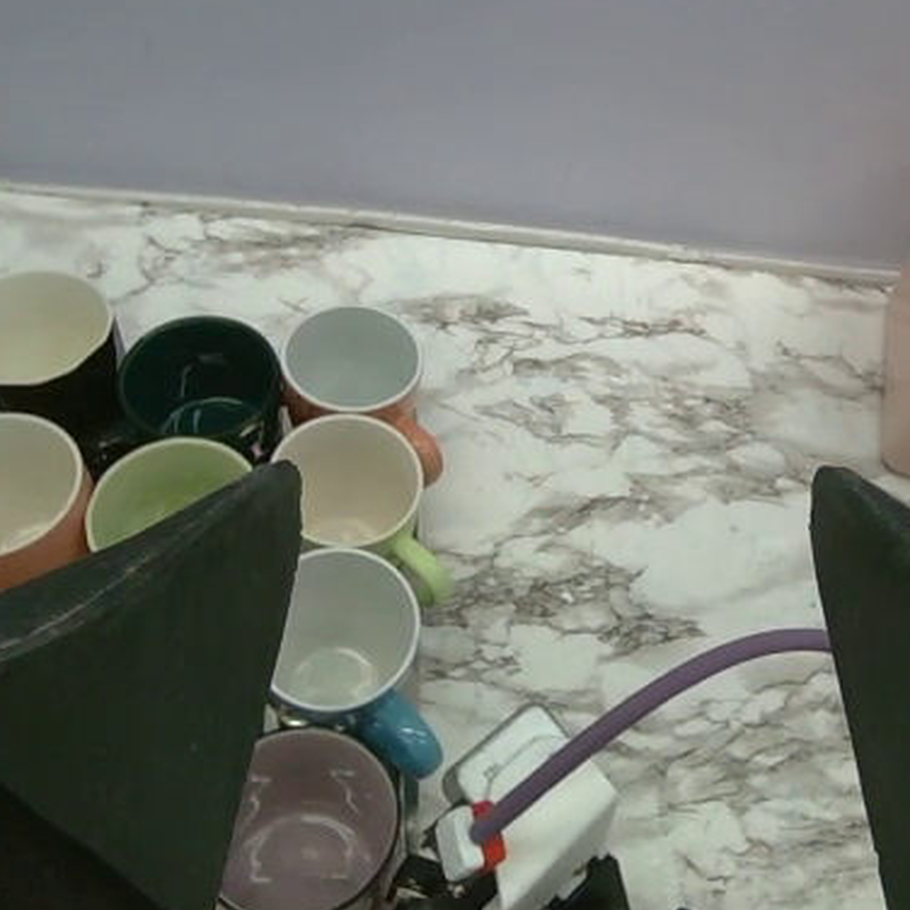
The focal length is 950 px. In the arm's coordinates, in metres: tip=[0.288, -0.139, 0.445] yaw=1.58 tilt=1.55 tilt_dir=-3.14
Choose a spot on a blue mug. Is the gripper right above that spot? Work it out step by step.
Blue mug: at (352, 628)
Going straight down, the gripper lands at: (444, 815)
Gap right in the picture ≈ -0.047 m
Gap up in the picture ≈ 0.125 m
Picture right, in the arm's axes = (cos(yaw), sin(yaw)) = (cos(1.58), sin(1.58)) = (-0.009, 1.000)
Picture up, in the arm's axes = (-sin(yaw), cos(yaw)) = (-1.000, -0.009)
Move = gap right × picture right + gap up × picture up = -0.047 × (-0.009, 1.000) + 0.125 × (-1.000, -0.009) = (-0.125, -0.048) m
Target = tip + move = (0.288, -0.139) + (-0.125, -0.048) = (0.163, -0.187) m
Distance to move = √((-0.125)² + (-0.048)²) = 0.134 m
Lined up (within 0.02 m)? 0.134 ≥ 0.02, so no
